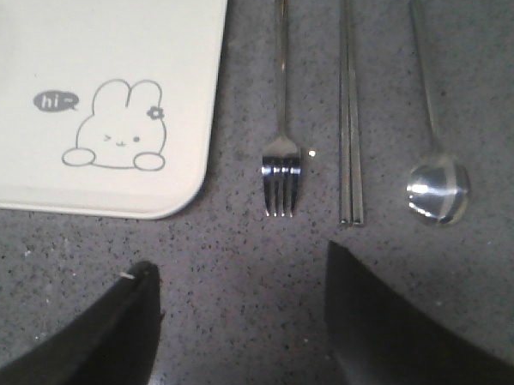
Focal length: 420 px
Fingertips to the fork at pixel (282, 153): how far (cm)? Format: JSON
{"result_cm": 16.6}
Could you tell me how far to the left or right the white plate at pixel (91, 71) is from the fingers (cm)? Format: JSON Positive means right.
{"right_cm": -11.0}
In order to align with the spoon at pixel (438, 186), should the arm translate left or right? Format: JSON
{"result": "right"}
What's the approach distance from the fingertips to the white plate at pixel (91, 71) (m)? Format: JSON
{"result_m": 0.215}
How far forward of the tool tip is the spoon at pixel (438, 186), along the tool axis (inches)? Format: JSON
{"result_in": 5.7}
